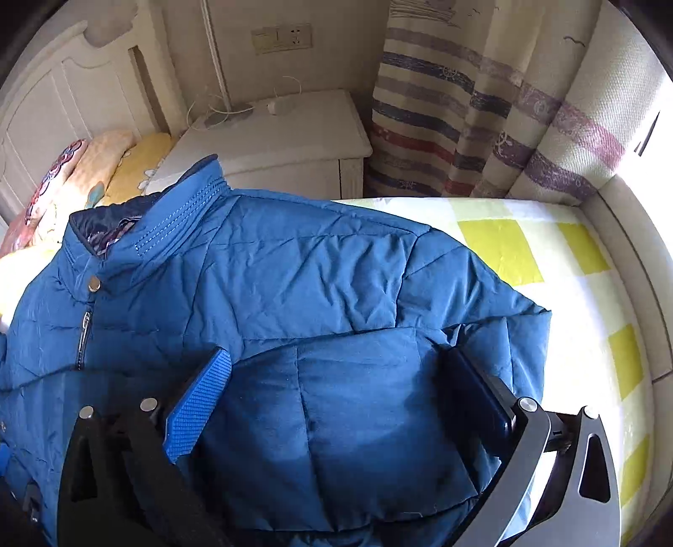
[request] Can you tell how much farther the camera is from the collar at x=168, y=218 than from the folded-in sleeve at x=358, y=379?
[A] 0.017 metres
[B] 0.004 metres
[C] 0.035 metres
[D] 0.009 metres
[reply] C
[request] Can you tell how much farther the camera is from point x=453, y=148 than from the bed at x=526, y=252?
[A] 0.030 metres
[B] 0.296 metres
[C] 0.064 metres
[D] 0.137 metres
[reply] B
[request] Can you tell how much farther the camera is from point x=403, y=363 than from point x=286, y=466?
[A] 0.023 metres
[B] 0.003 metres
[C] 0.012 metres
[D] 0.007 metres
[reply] A
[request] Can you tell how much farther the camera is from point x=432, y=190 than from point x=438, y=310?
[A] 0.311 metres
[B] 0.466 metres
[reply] B
